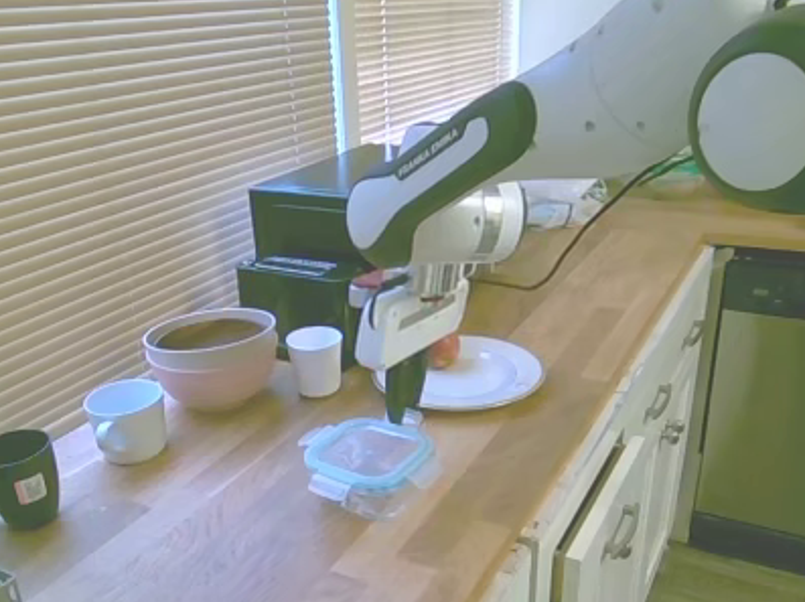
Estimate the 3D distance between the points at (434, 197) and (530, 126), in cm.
10.6
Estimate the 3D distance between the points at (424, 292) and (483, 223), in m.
0.138
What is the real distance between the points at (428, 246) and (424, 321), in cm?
18.2
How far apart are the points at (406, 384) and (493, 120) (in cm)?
39.9
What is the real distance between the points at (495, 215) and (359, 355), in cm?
21.2
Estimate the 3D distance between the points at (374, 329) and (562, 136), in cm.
32.4
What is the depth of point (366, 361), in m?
0.868
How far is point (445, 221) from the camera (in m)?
0.739
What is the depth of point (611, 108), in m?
0.547
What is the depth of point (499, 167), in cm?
61.2
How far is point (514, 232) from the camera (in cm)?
77.3
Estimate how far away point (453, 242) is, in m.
0.753
